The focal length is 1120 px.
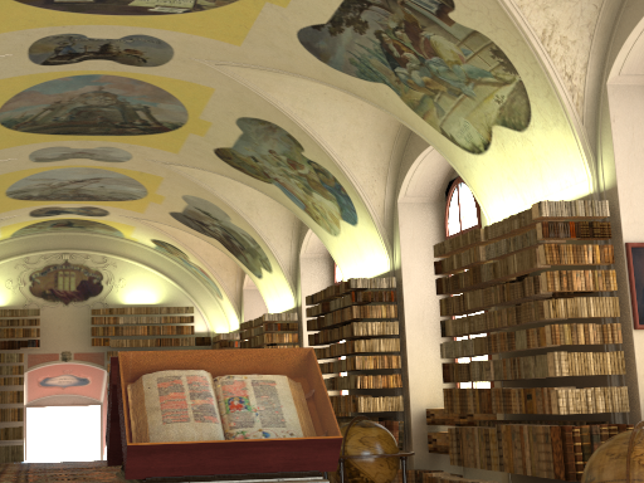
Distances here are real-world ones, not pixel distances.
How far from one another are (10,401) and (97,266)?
5.31 metres

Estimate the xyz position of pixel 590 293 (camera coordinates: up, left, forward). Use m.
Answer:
(-0.60, -3.15, 13.59)

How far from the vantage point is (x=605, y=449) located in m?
7.77

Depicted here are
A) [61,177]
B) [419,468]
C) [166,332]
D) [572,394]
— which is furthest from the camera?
[166,332]

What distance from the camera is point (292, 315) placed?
1118 inches

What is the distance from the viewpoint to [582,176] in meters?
14.0

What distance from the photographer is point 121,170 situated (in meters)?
27.5

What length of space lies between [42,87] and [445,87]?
8175 millimetres

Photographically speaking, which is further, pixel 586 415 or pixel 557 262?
pixel 586 415

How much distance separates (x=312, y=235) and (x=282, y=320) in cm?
226

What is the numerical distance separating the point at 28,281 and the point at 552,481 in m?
25.0

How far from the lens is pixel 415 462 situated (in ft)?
67.3

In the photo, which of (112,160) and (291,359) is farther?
(112,160)

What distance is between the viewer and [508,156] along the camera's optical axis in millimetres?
15508

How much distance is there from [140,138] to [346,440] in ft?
39.7

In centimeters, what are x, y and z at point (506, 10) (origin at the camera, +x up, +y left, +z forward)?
(270, -214, 1311)

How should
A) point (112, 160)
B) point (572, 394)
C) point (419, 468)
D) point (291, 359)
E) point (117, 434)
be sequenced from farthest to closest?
point (112, 160) → point (419, 468) → point (572, 394) → point (117, 434) → point (291, 359)

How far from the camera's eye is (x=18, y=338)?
3620cm

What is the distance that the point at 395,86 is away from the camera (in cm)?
1656

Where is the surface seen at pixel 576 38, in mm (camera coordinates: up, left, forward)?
(2417, -3008, 13441)

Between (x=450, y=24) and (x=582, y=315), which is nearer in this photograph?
(x=582, y=315)

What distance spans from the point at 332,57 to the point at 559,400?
6.47 meters

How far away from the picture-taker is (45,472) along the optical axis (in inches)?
1124
